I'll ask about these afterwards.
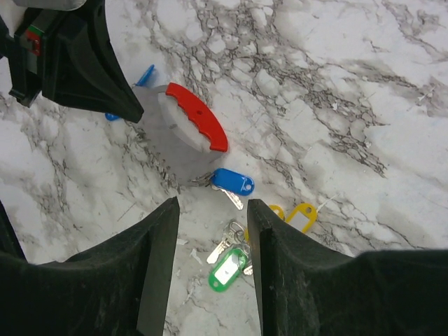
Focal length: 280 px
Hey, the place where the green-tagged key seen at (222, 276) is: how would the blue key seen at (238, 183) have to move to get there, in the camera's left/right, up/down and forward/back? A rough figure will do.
Left: 2cm, down: 9cm, back: 2cm
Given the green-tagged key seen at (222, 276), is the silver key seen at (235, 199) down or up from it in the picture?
Up
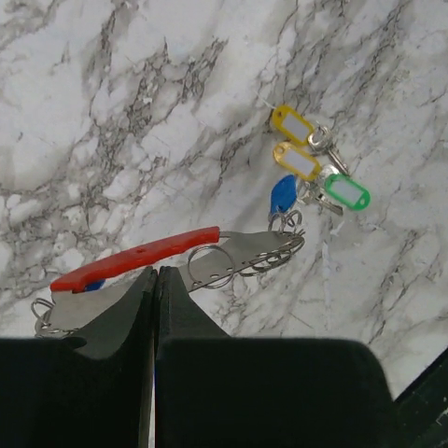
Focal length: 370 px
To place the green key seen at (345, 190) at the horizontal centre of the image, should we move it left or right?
Left
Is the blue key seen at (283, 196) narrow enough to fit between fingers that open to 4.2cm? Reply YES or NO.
YES
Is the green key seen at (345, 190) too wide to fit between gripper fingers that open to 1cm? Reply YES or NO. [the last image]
YES
